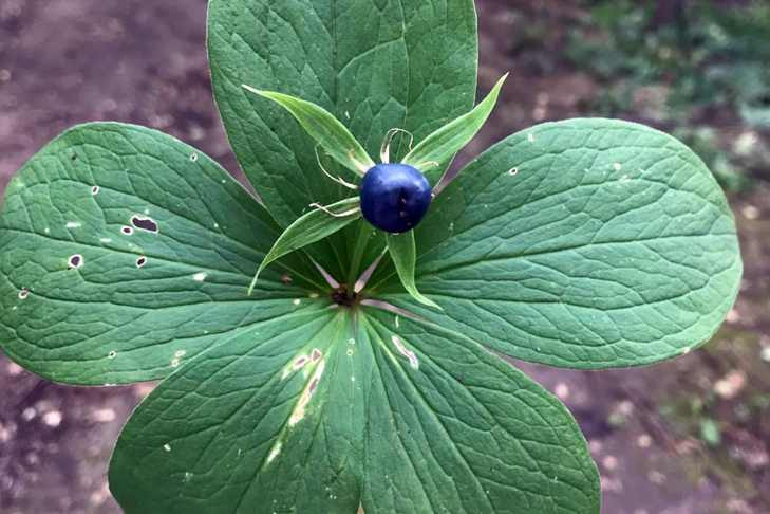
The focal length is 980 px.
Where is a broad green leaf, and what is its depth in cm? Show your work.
Location: (580, 246)
Edges: (374, 278), (735, 243)
Apparent size = √((735 - 374)² + (278 - 243)²) = 363 px
True size ≈ 6.2 cm
Distance = focal length · true size / apparent size = 980 · 6.2 / 363 = 16.7 cm
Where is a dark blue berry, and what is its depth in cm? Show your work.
Location: (394, 197)
Edges: (361, 189), (429, 205)
Apparent size = √((429 - 361)² + (205 - 189)²) = 70 px
True size ≈ 1.0 cm
Distance = focal length · true size / apparent size = 980 · 1.0 / 70 = 14.0 cm
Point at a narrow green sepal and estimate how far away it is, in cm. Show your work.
Location: (311, 231)
Edges: (248, 287), (358, 199)
Apparent size = √((358 - 248)² + (287 - 199)²) = 141 px
True size ≈ 2.2 cm
Distance = focal length · true size / apparent size = 980 · 2.2 / 141 = 15.3 cm
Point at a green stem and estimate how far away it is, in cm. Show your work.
Location: (359, 251)
Edges: (350, 286), (365, 222)
Apparent size = √((365 - 350)² + (286 - 222)²) = 66 px
True size ≈ 1.1 cm
Distance = focal length · true size / apparent size = 980 · 1.1 / 66 = 16.3 cm
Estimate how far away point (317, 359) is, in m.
0.167
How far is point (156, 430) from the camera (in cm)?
16.0
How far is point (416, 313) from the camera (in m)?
0.173
